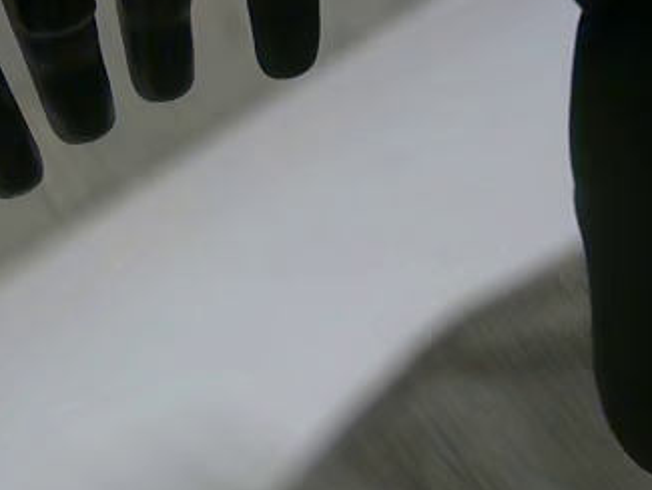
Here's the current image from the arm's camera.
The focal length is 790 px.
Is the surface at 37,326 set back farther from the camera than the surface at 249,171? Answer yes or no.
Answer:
No
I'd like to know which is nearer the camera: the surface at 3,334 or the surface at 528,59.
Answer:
surface at 3,334
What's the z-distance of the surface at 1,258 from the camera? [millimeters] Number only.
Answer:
608
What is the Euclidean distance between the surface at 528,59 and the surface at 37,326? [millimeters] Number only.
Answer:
439
